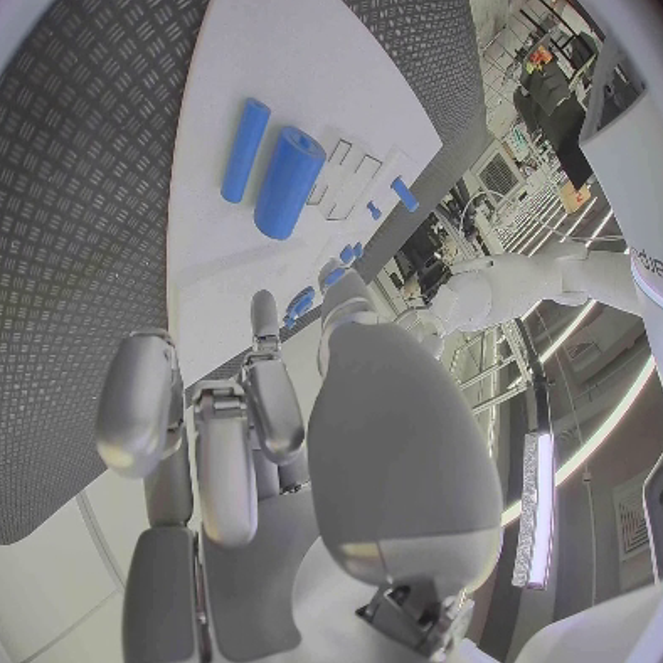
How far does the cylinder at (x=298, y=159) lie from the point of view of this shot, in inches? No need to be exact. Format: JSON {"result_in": 4}
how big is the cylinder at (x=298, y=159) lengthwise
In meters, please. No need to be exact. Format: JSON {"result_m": 0.06}
